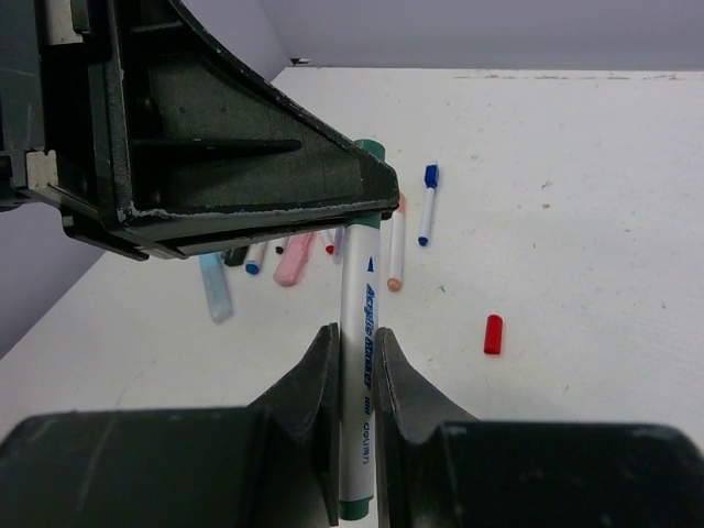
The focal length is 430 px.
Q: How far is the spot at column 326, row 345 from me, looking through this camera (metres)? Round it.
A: Approx. 0.12 m.
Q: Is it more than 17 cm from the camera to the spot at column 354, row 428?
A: No.
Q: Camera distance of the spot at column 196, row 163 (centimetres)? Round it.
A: Approx. 13 cm.
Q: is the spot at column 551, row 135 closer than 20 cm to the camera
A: No.
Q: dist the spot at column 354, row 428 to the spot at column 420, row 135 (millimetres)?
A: Approx. 461 mm.
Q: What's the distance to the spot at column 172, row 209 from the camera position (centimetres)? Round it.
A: Approx. 12 cm.
